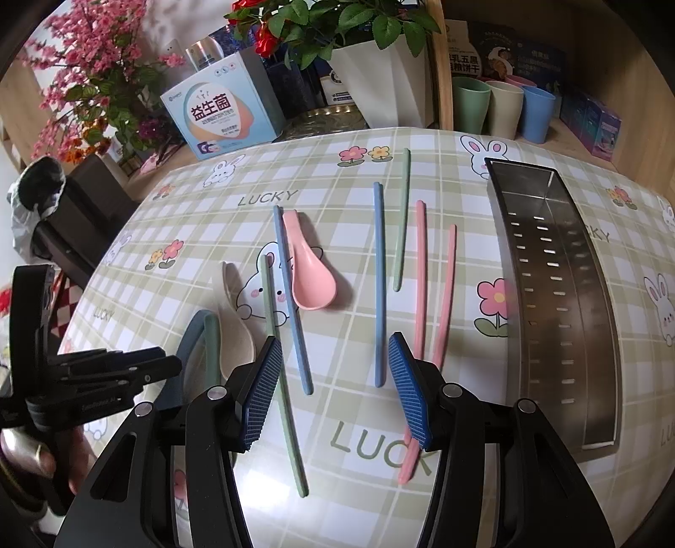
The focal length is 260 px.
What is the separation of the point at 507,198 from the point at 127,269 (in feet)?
1.895

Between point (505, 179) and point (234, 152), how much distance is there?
0.502 meters

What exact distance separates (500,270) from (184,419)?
0.241 metres

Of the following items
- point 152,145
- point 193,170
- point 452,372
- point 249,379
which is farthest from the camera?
point 152,145

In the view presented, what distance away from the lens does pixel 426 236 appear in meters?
0.236

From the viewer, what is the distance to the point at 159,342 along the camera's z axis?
244 millimetres

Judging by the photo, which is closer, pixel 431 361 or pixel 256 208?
pixel 431 361

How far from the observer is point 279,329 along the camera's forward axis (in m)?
0.218

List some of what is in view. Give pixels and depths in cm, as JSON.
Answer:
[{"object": "perforated steel utensil tray", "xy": [557, 295], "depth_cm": 16.6}, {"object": "white plant pot", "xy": [379, 79], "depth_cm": 29.4}, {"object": "blue box", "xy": [220, 114], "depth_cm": 47.3}, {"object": "pink spoon", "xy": [308, 269], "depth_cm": 23.3}]

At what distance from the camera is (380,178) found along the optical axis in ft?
0.996

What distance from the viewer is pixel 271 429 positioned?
17.0 cm

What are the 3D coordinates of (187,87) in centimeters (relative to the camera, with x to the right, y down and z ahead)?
(-33.9, -44.9, 40.8)

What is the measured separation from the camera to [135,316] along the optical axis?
0.280m

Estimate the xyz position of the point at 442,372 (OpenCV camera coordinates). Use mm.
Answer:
(78, 66, 166)

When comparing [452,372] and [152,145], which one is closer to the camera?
[452,372]

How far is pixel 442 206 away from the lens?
0.253m

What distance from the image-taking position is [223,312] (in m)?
0.240

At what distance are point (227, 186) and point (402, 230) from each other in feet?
1.009
